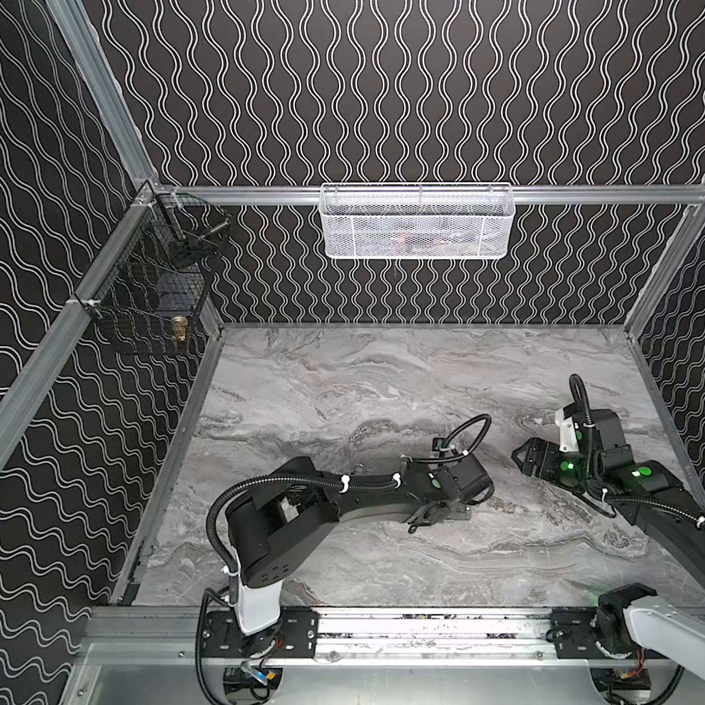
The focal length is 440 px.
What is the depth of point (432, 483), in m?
0.648
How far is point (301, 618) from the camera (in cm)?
76.8
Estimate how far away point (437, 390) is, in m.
1.089
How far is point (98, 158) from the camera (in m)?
0.800
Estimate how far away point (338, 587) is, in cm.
80.9
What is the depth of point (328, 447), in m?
0.992
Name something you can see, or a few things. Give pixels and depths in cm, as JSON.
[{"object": "aluminium base rail", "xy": [115, 637], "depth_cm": 77.0}, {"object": "brass padlock in basket", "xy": [180, 323], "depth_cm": 82.8}]
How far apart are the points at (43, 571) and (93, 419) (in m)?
0.247
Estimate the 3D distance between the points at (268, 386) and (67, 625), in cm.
57.8
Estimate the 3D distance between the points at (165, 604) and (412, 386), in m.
0.668
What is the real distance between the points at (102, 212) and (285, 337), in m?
0.498
